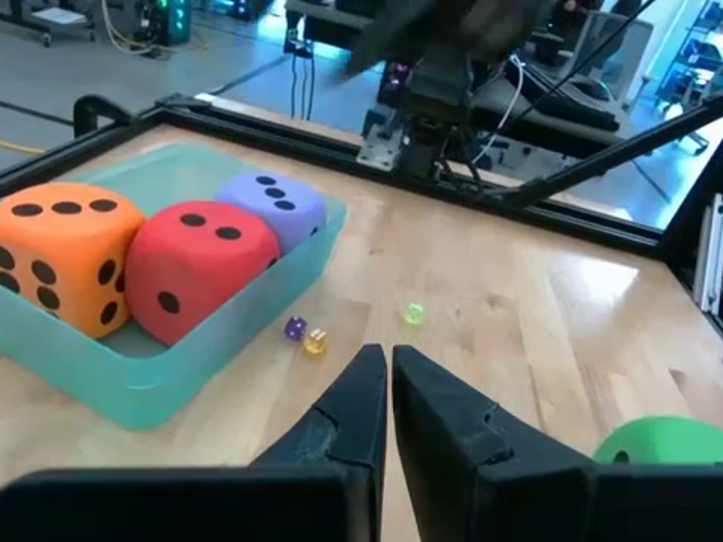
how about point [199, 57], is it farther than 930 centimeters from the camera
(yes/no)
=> No.
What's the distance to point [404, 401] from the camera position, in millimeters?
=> Roughly 93 millimeters.
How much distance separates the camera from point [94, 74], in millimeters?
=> Roughly 3445 millimeters.
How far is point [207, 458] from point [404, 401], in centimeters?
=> Roughly 22 centimeters.
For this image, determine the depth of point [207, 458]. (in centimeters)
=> Roughly 27 centimeters.
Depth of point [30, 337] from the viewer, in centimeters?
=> Roughly 27 centimeters.
